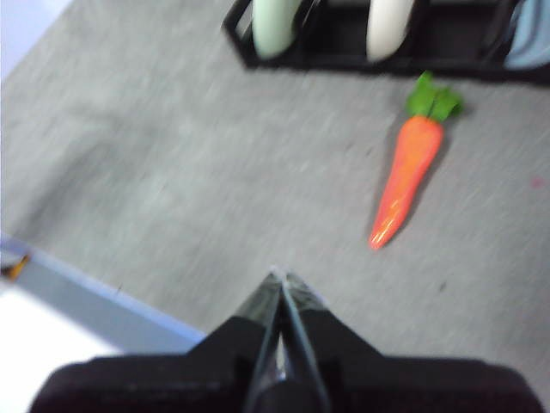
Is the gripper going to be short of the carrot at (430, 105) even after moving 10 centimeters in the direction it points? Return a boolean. true
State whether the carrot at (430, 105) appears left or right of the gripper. right
